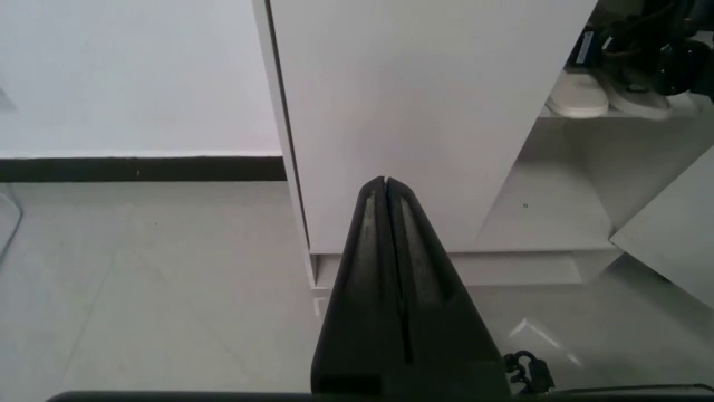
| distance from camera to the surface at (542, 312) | 549 mm. |
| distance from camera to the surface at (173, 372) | 490 mm. |
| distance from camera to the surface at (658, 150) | 403 mm. |
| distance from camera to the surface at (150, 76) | 511 mm. |
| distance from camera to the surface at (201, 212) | 627 mm. |
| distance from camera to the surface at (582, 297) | 562 mm. |
